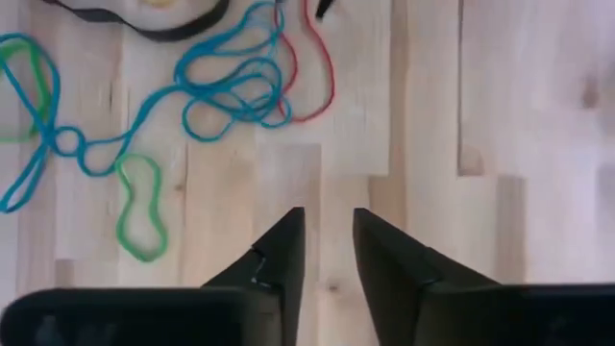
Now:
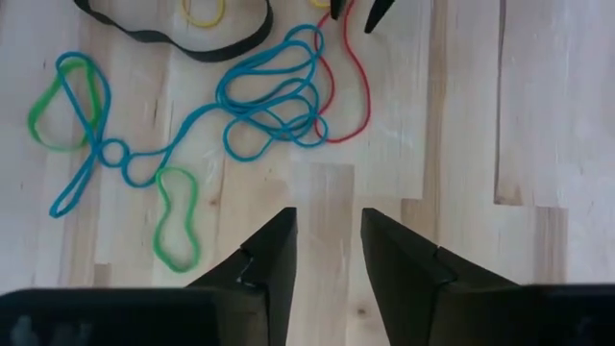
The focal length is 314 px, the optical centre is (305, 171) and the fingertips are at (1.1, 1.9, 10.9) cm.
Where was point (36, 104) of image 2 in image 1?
out of view
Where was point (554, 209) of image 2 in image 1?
[515, 178]
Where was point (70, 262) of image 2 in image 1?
[28, 259]
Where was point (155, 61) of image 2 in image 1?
[106, 41]
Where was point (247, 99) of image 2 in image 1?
[208, 80]
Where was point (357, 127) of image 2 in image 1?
[322, 105]
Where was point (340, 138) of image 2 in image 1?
[305, 116]
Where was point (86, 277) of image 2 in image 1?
[46, 273]
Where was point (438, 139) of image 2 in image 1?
[402, 114]
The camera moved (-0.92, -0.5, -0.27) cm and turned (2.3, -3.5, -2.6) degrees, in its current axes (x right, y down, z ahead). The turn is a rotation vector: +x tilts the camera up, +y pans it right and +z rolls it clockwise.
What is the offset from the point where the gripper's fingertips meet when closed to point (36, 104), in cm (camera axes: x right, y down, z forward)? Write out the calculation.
Match in image 1: out of view, so can't triangulate
Estimated depth: about 22.7 cm
Right of the camera: about -19.7 cm
Down from the camera: about -4.9 cm
From the fingertips = (right, down, depth) - fingertips = (-19.7, -4.9, 22.7) - (1.1, 1.9, 10.9) = (-20.8, -6.8, 11.8) cm
Would the fingertips close on that exact spot? no
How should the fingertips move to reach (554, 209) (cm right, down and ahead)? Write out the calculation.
Match in image 1: (515, 178)
Lens distortion: small, but the shift is too small to rely on once the turn is undone
Estimated depth: about 19.0 cm
Right of the camera: about 15.3 cm
Down from the camera: about 2.3 cm
From the fingertips = (right, down, depth) - fingertips = (15.3, 2.3, 19.0) - (1.1, 1.9, 10.9) = (14.2, 0.4, 8.1) cm
Would the fingertips close on that exact spot? no
